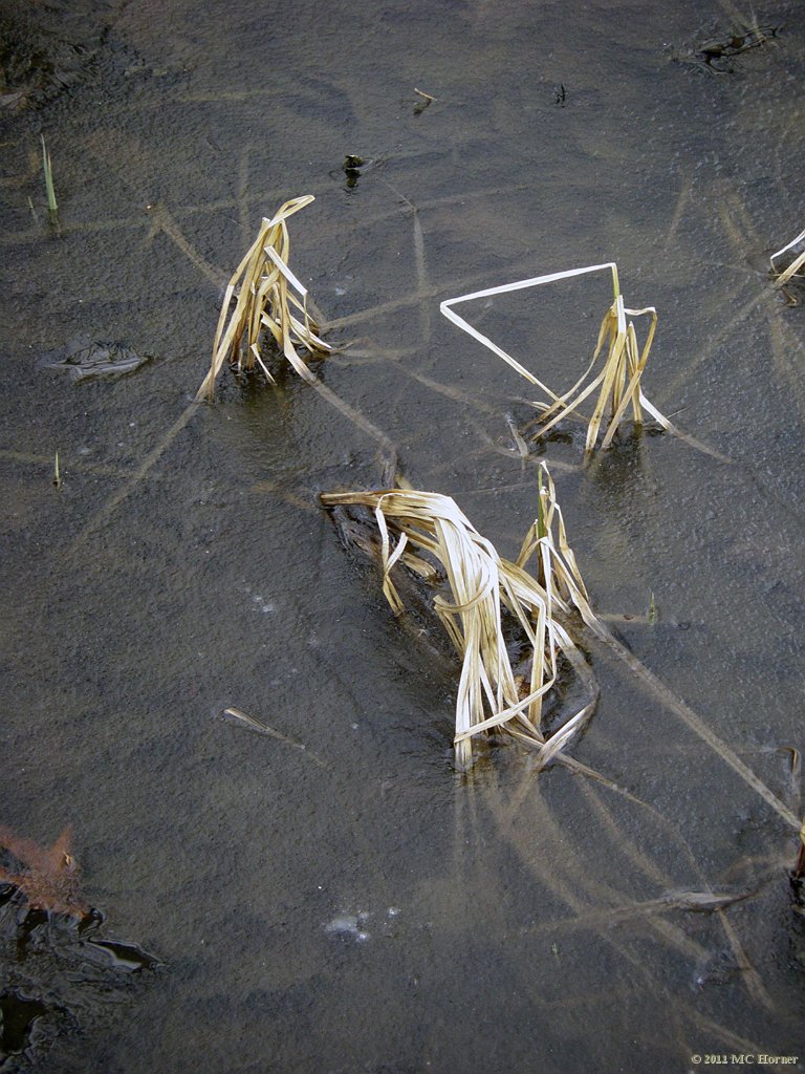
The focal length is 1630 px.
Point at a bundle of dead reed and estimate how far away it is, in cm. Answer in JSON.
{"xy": [488, 609], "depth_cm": 191.6}
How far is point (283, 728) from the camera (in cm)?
192.8
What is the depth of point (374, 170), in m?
2.655
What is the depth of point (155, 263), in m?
2.485
